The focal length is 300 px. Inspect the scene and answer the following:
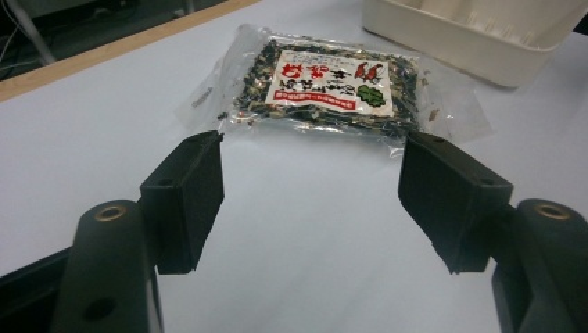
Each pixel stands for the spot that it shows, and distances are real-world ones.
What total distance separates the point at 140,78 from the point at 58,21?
74.31 inches

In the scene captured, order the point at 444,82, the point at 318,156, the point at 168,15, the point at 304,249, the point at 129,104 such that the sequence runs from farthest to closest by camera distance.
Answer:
the point at 168,15
the point at 444,82
the point at 129,104
the point at 318,156
the point at 304,249

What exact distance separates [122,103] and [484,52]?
14.95 inches

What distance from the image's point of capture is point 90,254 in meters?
0.060

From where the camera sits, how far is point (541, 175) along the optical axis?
258mm

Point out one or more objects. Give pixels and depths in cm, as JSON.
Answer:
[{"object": "packet", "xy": [322, 93], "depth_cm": 28.6}, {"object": "tray", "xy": [477, 33], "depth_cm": 31.1}]

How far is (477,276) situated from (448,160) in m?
0.157

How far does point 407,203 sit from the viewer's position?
0.345 ft

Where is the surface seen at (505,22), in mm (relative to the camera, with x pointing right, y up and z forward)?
(282, 192, 398)

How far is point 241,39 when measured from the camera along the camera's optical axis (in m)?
0.358

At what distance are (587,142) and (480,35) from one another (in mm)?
145

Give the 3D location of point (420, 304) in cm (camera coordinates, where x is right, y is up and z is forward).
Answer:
(7.9, -8.6, 18.6)

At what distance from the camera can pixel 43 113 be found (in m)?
0.284

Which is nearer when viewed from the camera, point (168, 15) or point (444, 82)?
point (444, 82)

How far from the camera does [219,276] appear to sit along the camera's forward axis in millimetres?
192

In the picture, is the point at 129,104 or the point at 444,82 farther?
the point at 444,82

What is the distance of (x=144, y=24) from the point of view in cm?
178.2

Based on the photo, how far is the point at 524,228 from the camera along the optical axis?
0.219 ft
